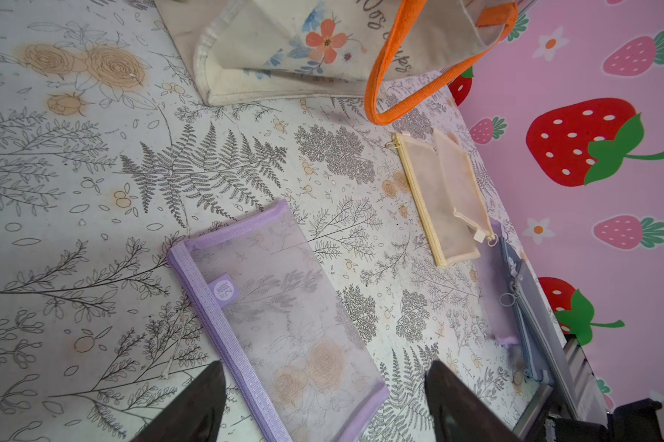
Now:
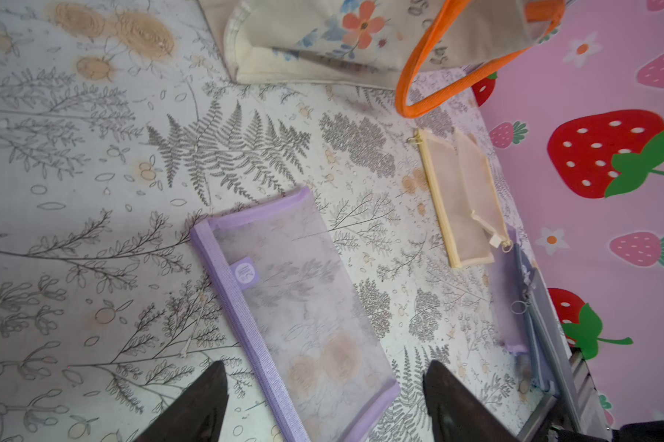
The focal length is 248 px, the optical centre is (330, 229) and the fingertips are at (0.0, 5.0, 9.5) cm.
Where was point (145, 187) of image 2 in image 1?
[121, 215]
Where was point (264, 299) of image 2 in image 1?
[246, 314]
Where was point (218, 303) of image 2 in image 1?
[198, 322]
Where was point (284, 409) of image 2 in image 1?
[269, 421]
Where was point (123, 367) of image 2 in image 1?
[104, 394]
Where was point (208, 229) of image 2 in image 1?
[184, 250]
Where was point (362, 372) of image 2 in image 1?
[349, 378]
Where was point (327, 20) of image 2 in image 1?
[291, 40]
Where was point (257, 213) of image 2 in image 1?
[234, 231]
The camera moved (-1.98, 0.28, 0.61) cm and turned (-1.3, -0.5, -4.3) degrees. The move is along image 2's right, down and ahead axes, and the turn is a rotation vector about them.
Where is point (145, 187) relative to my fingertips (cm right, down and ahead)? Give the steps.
Match in image 1: (121, 215)
Lens distortion: small
With the camera's turn undone = (121, 215) rotated by (1.3, 0.5, 4.3) degrees = (126, 194)
Parallax in x = 126 − 145 = -19 px
Pixels from centre = 126 − 330 = -204 px
Depth = (focal length × move right − pixels from centre × move ahead) ÷ parallax = (248 × (-1.98) − (-204) × 0.61) ÷ (-19) = (-491.04 − (-124.44)) ÷ (-19) = -366.6 ÷ (-19) = 19.3 cm
Right of the camera ≈ -14.4 cm
Down from the camera ≈ -3.1 cm
Offset = (right, down, depth) − fingertips = (-14.4, -3.1, 19.3) − (0.0, 5.0, 9.5) = (-14.4, -8.1, 9.8) cm
Would closing now pinch that exact spot? no
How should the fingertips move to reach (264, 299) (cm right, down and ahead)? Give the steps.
Match in image 1: (246, 314)
Lens distortion: small
With the camera's turn undone = (246, 314) rotated by (1.3, 0.5, 4.3) degrees = (243, 301)
Parallax in x = 243 − 264 = -21 px
Pixels from centre = 243 − 330 = -87 px
Depth = (focal length × move right − pixels from centre × move ahead) ÷ parallax = (248 × (-1.98) − (-87) × 0.61) ÷ (-21) = (-491.04 − (-53.07)) ÷ (-21) = -437.97 ÷ (-21) = 20.9 cm
Right of the camera ≈ -5.5 cm
Down from the camera ≈ 5.5 cm
Offset = (right, down, depth) − fingertips = (-5.5, 5.5, 20.9) − (0.0, 5.0, 9.5) = (-5.5, 0.5, 11.4) cm
Would closing now pinch that exact spot? no
